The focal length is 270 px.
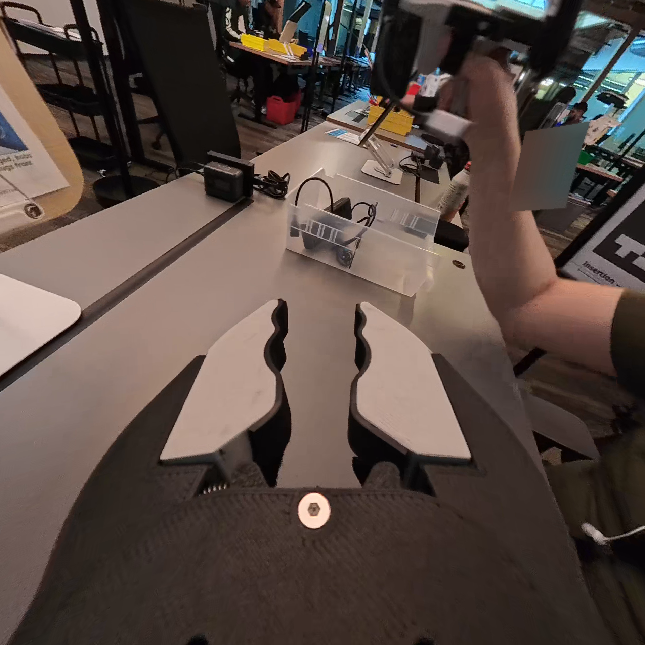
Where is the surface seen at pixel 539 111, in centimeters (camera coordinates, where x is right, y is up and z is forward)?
(134.0, 130.6, 167.4)

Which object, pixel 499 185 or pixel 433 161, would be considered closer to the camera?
pixel 499 185

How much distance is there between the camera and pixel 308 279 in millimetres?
486

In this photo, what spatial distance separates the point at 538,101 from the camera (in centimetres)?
167.5

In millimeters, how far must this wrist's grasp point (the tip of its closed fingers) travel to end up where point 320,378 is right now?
219

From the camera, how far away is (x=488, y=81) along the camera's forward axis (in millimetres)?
302

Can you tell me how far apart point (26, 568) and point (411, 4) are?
59.0 centimetres

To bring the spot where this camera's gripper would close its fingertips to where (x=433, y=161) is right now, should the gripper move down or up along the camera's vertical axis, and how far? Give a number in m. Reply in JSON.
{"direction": "up", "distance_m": 0.837}

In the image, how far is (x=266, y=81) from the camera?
3.69 metres

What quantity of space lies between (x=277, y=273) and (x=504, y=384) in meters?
0.41

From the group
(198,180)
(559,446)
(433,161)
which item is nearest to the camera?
(559,446)

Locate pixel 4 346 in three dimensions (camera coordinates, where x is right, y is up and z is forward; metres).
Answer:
(-0.325, -0.025, 0.277)

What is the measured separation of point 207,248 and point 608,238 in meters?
0.88

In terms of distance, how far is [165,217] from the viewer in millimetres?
511

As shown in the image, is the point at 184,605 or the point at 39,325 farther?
the point at 39,325

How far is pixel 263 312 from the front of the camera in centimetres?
11.6

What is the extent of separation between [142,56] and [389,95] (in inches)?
26.25

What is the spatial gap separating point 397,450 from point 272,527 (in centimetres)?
3.2

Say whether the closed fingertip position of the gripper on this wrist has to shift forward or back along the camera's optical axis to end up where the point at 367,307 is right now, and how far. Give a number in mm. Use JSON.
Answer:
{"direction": "back", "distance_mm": 24}

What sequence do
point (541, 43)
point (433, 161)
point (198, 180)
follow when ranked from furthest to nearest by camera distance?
1. point (433, 161)
2. point (198, 180)
3. point (541, 43)

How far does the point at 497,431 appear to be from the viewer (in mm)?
68

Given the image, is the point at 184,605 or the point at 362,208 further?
the point at 362,208

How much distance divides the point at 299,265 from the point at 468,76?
1.104 feet

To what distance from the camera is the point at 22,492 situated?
21.0 centimetres

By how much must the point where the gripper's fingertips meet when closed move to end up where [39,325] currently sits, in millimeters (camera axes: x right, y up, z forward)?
(-316, -13, 158)

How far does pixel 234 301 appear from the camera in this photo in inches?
15.96

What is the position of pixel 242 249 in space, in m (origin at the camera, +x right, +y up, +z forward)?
(-0.147, 0.136, 0.500)
